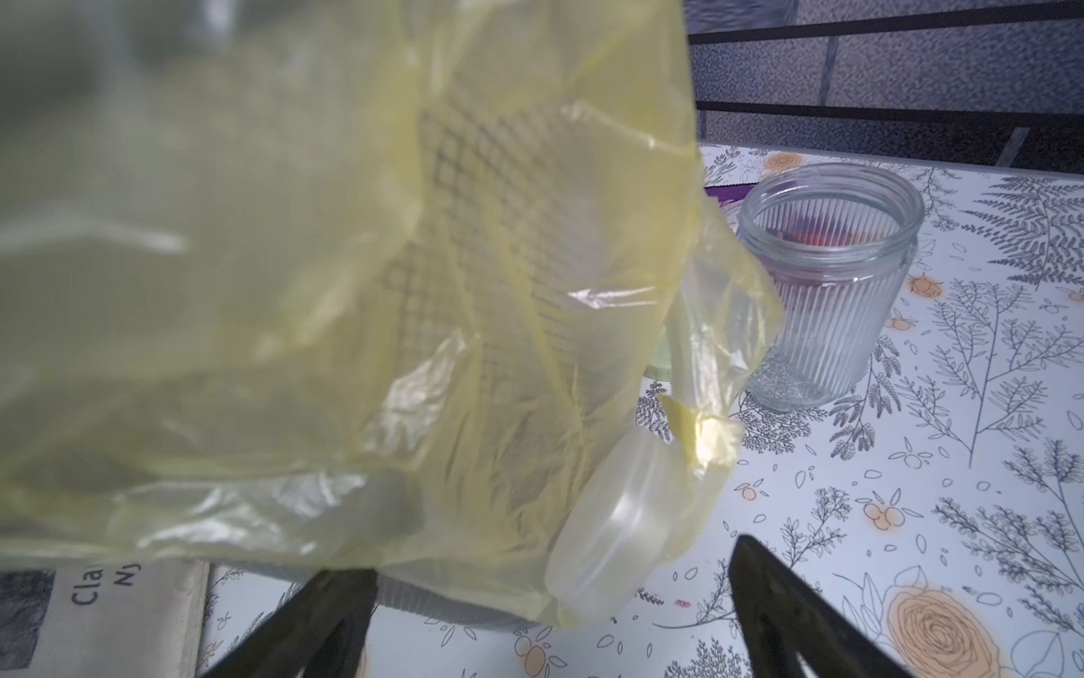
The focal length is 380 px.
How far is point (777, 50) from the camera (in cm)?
49.0
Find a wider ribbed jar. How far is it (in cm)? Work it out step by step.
Position in the image: (830, 220)
Edges: (827, 164), (841, 396)
Size in pixels = sqrt((841 - 827)**2 + (396 - 164)**2) = 232 px
Physical size ~ 13.1 cm
Distance = focal length * physical size / size in pixels = 380 * 13.1 / 232 = 21.5 cm
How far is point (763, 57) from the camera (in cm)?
50.5
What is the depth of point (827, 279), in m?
0.180
